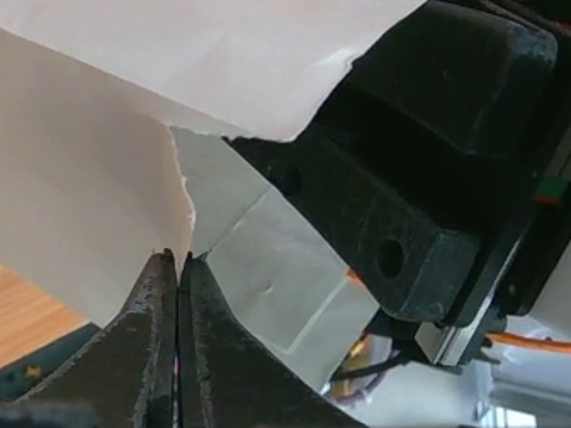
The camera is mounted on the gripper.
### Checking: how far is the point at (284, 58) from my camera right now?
Maybe 0.116 m.

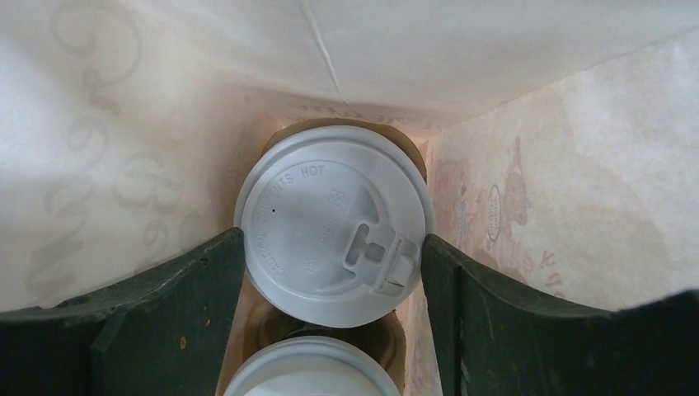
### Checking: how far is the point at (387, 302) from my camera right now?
Maybe 0.140 m.

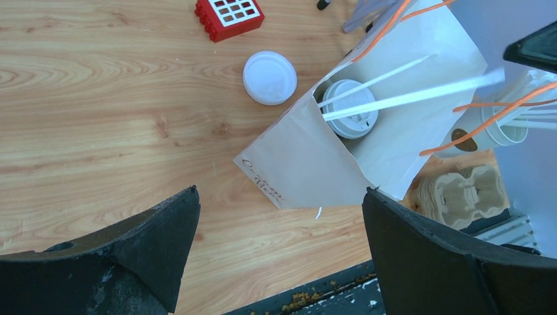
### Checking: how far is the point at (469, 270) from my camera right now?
Maybe 0.065 m.

